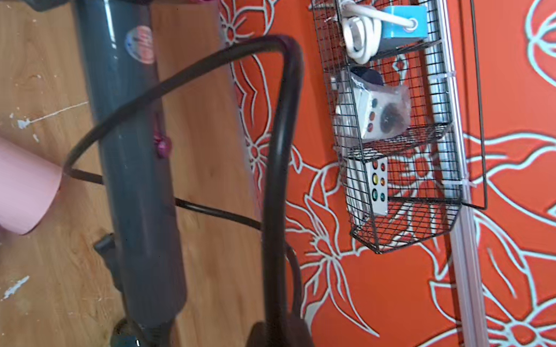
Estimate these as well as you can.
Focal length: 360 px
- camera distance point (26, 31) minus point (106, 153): 25.1 centimetres
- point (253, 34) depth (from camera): 67.2 centimetres
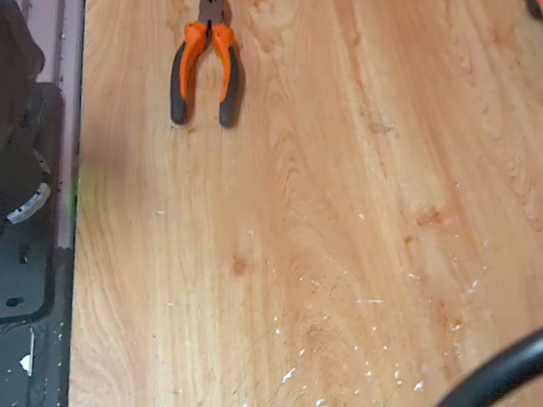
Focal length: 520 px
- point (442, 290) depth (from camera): 40.6 centimetres
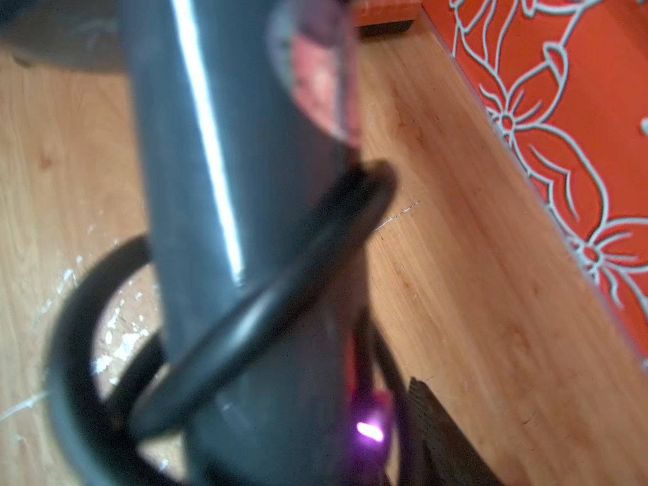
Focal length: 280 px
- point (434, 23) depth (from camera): 51.7 centimetres
